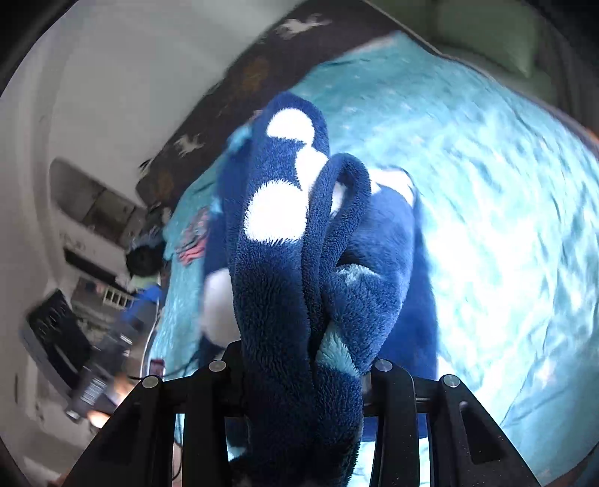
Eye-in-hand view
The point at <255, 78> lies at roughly 32 inches from the camera.
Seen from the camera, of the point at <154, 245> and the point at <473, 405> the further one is the point at <154, 245>.
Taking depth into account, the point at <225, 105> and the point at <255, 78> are 9 inches apart.
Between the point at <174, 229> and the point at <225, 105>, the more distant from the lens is the point at <174, 229>.
